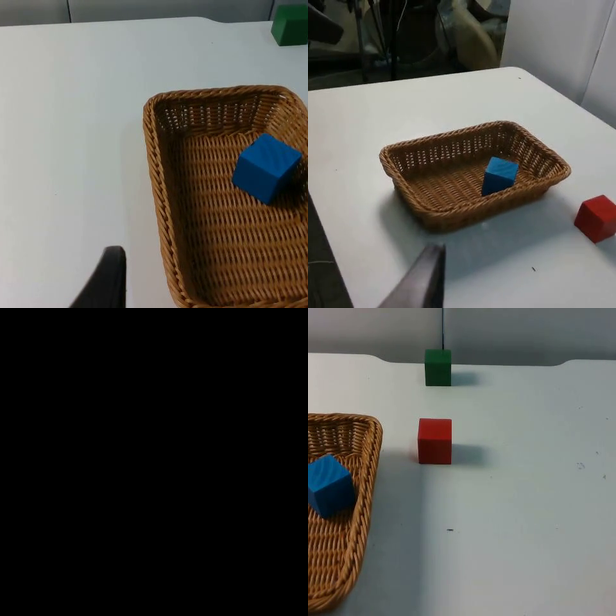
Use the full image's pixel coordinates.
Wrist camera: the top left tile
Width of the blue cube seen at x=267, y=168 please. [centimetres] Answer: 6.5 cm
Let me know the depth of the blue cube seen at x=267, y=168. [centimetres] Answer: 42.7 cm
